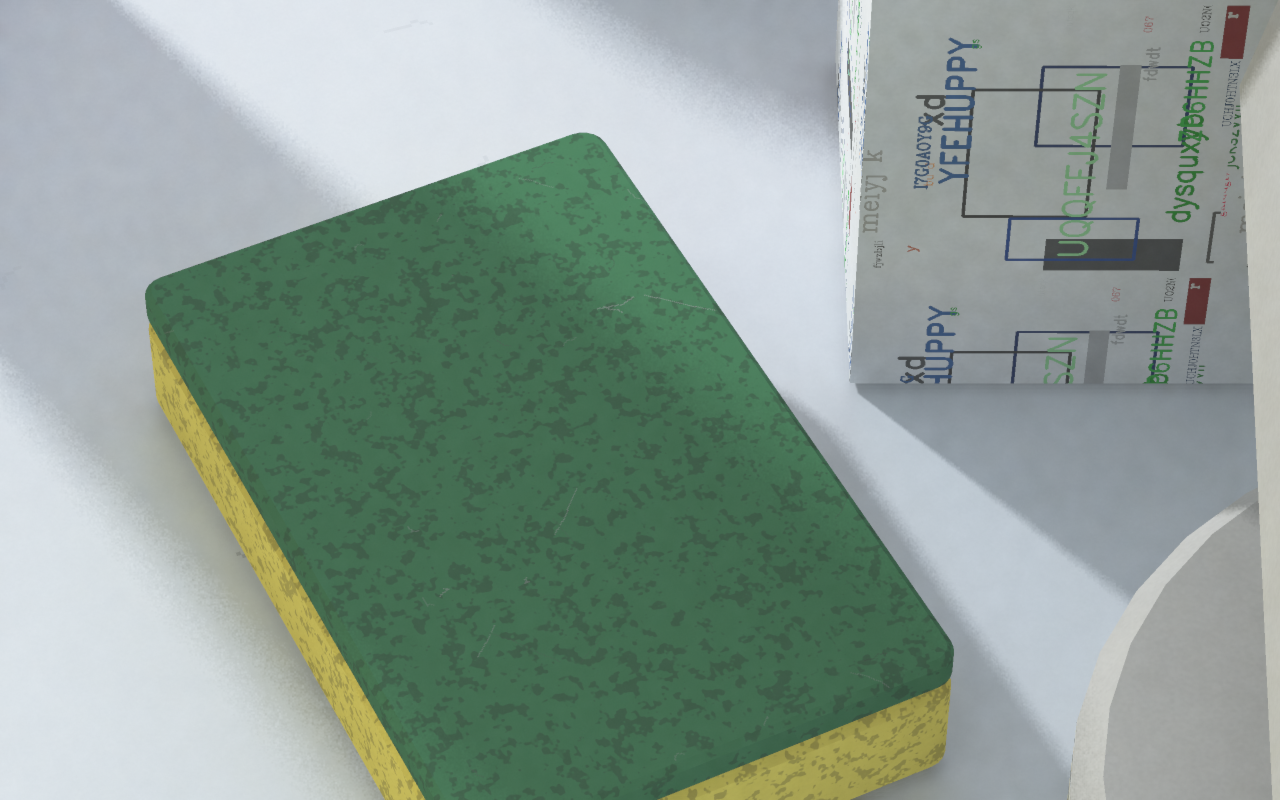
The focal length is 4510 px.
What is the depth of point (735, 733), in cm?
59.7
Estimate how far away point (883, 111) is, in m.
0.628
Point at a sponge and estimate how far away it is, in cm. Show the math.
Position in the image: (543, 503)
Edge pixels: (305, 658), (776, 390)
Size in pixels = sqrt((776 - 305)^2 + (658 - 390)^2) = 542 px
Actual size ≈ 7.6 cm
Distance from the camera = focal length * actual size / size in pixels = 4510 * 7.6 / 542 = 63.2 cm
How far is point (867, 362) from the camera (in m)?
0.667
